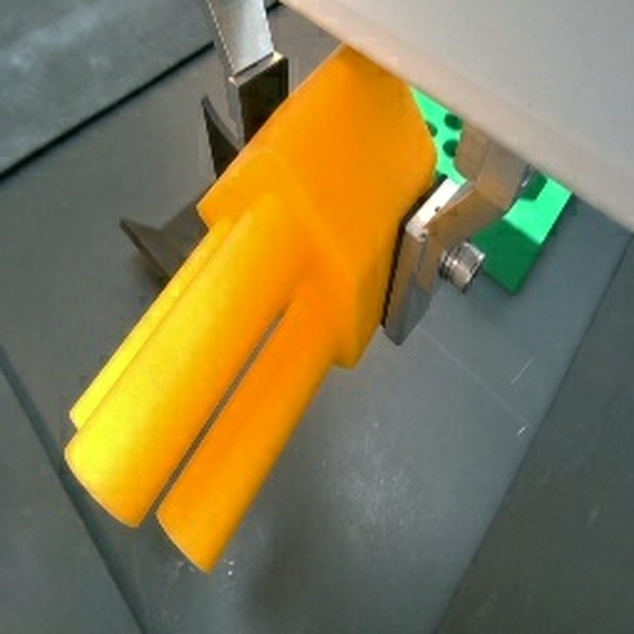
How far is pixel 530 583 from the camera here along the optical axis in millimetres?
211

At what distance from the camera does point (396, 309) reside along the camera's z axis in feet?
0.428

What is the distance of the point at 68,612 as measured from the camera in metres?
0.207

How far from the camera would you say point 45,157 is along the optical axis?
412 millimetres

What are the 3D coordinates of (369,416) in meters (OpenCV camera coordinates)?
(0.039, 0.055, 0.289)

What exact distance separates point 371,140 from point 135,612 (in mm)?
247

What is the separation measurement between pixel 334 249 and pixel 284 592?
0.648ft

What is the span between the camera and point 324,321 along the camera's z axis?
0.117 metres

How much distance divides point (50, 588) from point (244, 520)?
0.361 ft

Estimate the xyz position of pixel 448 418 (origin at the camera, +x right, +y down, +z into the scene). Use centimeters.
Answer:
(9.8, 5.7, 28.9)

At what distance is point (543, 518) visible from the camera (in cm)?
23.2

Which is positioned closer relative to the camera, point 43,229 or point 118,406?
point 118,406

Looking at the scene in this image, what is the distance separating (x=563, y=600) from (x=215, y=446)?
0.643ft

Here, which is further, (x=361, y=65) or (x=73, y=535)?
(x=73, y=535)

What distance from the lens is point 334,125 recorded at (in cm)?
10.6

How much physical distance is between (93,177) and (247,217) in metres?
0.378

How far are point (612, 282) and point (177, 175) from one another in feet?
1.364

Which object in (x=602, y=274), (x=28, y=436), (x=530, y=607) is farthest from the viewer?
(x=602, y=274)

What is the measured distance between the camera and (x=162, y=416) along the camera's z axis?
8.5cm

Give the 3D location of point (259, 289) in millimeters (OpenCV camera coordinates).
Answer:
(-15, -5, 98)

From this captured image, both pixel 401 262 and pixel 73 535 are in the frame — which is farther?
pixel 73 535

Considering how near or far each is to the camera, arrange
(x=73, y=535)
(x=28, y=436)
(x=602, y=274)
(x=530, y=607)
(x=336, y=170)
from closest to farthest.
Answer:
(x=336, y=170)
(x=530, y=607)
(x=73, y=535)
(x=28, y=436)
(x=602, y=274)

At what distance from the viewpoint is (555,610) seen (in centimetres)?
19.5
